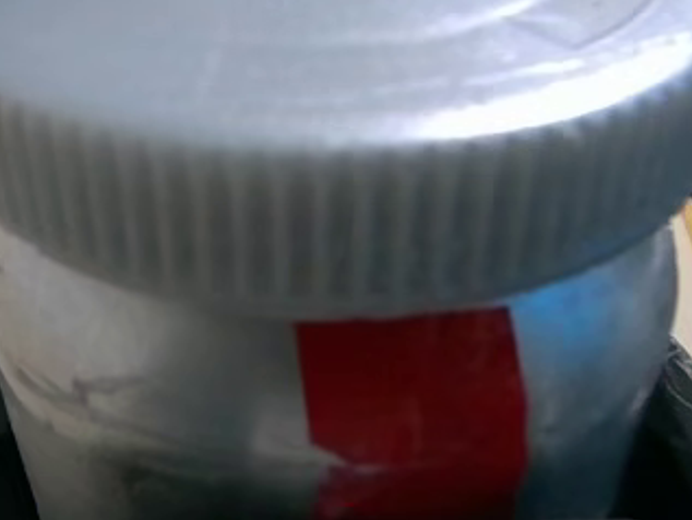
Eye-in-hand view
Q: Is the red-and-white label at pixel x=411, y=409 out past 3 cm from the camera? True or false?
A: True.
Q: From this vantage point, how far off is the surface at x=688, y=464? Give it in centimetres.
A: 8.1 cm.
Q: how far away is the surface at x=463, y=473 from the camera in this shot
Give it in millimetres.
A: 65 mm.
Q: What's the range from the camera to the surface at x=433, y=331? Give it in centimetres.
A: 6.2 cm.
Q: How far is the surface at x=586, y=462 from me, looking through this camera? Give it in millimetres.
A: 73 mm.
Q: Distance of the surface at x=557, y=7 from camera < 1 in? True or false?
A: False.
